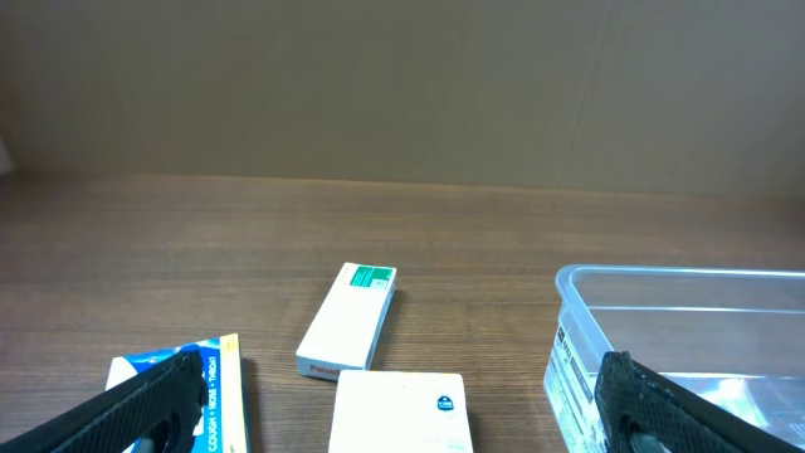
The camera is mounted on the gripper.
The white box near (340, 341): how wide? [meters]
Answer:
0.052 m
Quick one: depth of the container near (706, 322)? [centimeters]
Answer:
29.7 cm
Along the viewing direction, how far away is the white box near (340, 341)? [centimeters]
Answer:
30.1 cm
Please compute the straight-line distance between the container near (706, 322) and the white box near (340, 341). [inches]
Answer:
10.6 in
